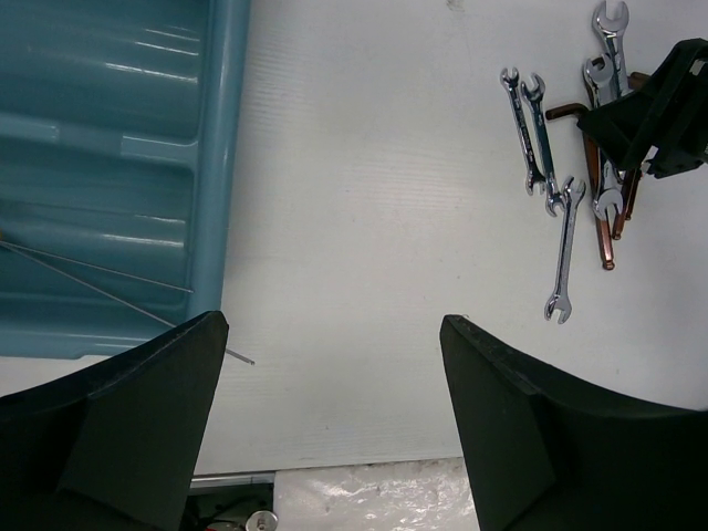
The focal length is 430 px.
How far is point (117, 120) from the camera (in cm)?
32.2
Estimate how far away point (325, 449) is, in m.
0.418
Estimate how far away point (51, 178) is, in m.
0.317
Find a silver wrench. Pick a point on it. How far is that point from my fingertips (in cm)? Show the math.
Where the fingertips would meet: pixel (333, 321), depth ≈ 14.9 cm
Silver wrench: pixel (559, 301), depth ≈ 44.7 cm
Forward = object depth - fingertip depth = 44.7 - 14.9 = 29.8 cm
Right of the fingertips ≈ 22.3 cm
Down from the fingertips ≈ 1.3 cm
Total distance = √(forward² + right² + down²) = √(29.8² + 22.3² + 1.3²) = 37.2 cm
